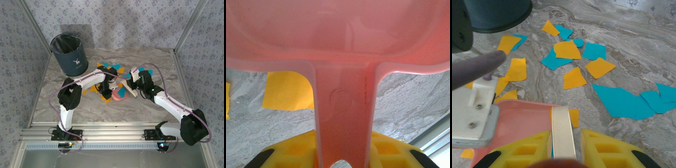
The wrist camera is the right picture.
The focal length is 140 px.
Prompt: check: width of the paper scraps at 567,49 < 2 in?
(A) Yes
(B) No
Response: B

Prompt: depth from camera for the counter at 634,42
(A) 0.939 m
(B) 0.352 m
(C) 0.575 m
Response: B

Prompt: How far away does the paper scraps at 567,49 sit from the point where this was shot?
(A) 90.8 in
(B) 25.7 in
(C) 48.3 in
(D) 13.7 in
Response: D

